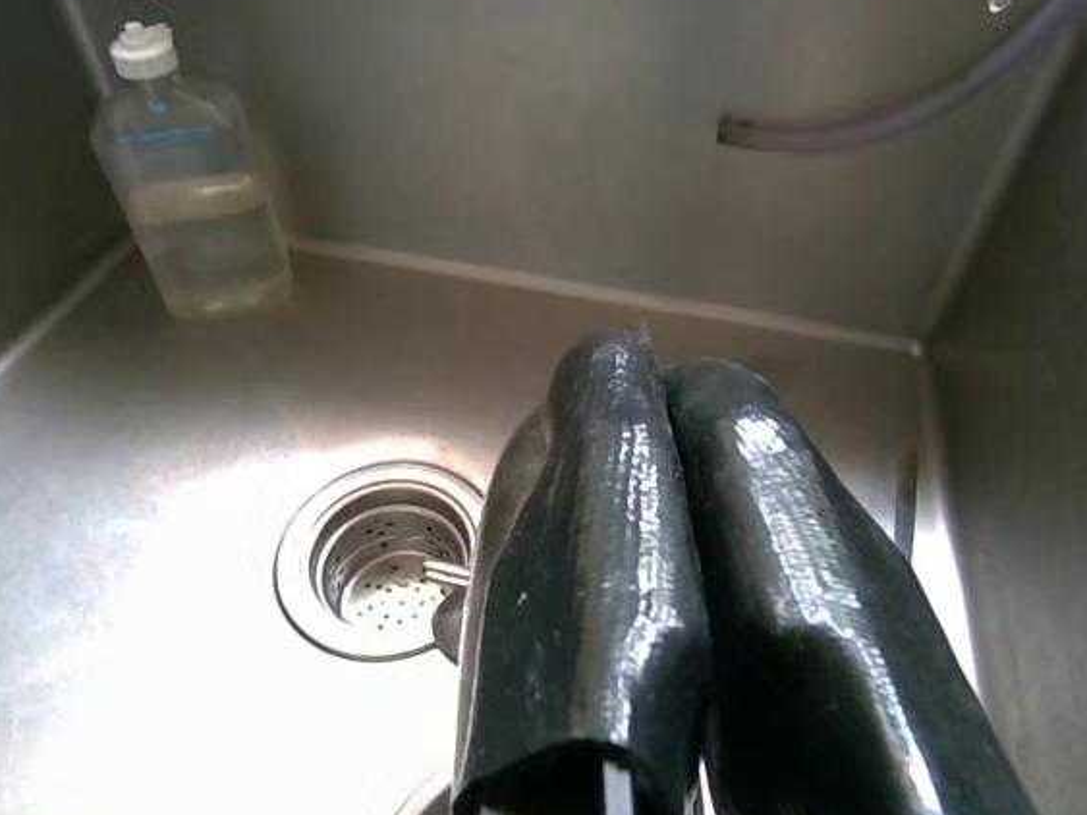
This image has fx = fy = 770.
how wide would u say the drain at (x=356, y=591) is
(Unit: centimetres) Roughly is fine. 8 cm.
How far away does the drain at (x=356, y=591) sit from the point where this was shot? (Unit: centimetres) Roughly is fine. 37 cm.
